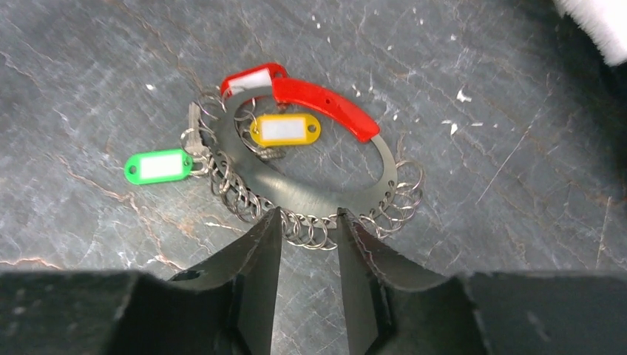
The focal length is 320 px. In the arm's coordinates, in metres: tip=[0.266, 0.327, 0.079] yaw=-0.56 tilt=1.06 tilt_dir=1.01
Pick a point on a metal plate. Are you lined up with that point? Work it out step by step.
Metal plate: at (290, 194)
Spot straight below the gripper: (308, 220)
Error right in the image ≈ -0.012 m
Error up in the image ≈ 0.017 m
Image right, in the arm's axes = (cos(yaw), sin(yaw)) = (cos(-0.56), sin(-0.56)) = (0.847, -0.531)
Image up, in the arm's axes = (-sin(yaw), cos(yaw)) = (0.531, 0.847)
Move = error right · image right + error up · image up = -0.012 · (0.847, -0.531) + 0.017 · (0.531, 0.847) = (-0.001, 0.021) m
Target = tip + move = (0.266, 0.327) + (-0.001, 0.021) = (0.265, 0.348) m
Length of the move = √((-0.001)² + 0.021²) = 0.021 m
Lined up (within 0.02 m)? 0.021 ≥ 0.02, so no
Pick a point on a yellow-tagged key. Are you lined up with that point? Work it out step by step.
Yellow-tagged key: at (284, 129)
Spot straight below the gripper: (308, 220)
Error right in the image ≈ -0.017 m
Error up in the image ≈ 0.061 m
Image right, in the arm's axes = (cos(yaw), sin(yaw)) = (cos(-0.56), sin(-0.56)) = (0.847, -0.531)
Image up, in the arm's axes = (-sin(yaw), cos(yaw)) = (0.531, 0.847)
Move = error right · image right + error up · image up = -0.017 · (0.847, -0.531) + 0.061 · (0.531, 0.847) = (0.018, 0.061) m
Target = tip + move = (0.266, 0.327) + (0.018, 0.061) = (0.284, 0.388) m
Length of the move = √(0.018² + 0.061²) = 0.064 m
Lined up (within 0.02 m)? 0.064 ≥ 0.02, so no
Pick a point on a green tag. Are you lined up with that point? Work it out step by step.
Green tag: at (164, 166)
Spot straight below the gripper: (308, 220)
Error right in the image ≈ -0.100 m
Error up in the image ≈ 0.037 m
Image right, in the arm's axes = (cos(yaw), sin(yaw)) = (cos(-0.56), sin(-0.56)) = (0.847, -0.531)
Image up, in the arm's axes = (-sin(yaw), cos(yaw)) = (0.531, 0.847)
Move = error right · image right + error up · image up = -0.100 · (0.847, -0.531) + 0.037 · (0.531, 0.847) = (-0.065, 0.084) m
Target = tip + move = (0.266, 0.327) + (-0.065, 0.084) = (0.201, 0.411) m
Length of the move = √((-0.065)² + 0.084²) = 0.106 m
Lined up (within 0.02 m)? 0.106 ≥ 0.02, so no
